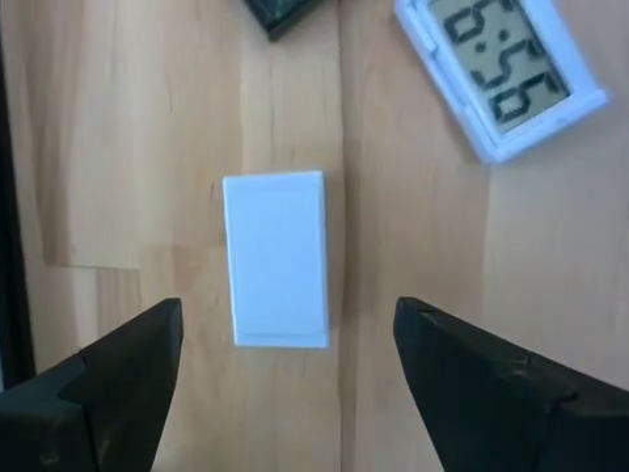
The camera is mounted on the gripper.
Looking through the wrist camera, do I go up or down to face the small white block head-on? Direction: up.
